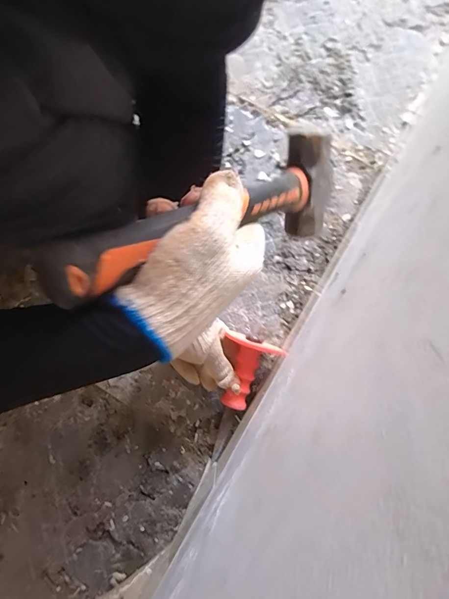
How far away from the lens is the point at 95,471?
0.509 metres

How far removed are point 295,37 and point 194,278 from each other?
619 millimetres

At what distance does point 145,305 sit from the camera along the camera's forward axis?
0.742 ft

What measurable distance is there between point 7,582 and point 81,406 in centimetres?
23.4

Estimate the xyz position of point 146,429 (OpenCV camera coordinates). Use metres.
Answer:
(-0.109, 0.182, 0.522)

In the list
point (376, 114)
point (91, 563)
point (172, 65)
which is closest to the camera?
point (172, 65)

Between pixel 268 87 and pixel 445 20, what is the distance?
33.9 cm

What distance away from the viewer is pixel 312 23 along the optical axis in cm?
64.6

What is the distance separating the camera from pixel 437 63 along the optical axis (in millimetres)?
635

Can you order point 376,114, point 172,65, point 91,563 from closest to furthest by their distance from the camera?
point 172,65
point 91,563
point 376,114

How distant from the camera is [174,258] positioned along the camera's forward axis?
0.229m

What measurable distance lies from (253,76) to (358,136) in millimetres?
201

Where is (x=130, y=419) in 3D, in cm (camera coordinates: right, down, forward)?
(-13.3, 16.8, 52.4)

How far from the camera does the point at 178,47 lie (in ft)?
1.096

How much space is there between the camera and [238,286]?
259mm

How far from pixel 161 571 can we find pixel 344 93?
2.505 ft

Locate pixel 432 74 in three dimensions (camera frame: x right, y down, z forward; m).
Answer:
(0.349, -0.377, 0.625)

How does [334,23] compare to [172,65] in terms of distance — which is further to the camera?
[334,23]

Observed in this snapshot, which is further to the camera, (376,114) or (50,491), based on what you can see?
(376,114)

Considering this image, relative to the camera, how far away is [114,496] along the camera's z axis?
50.5cm

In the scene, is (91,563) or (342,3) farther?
(342,3)

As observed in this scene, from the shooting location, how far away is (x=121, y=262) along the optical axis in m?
0.231

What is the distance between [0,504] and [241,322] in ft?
1.336
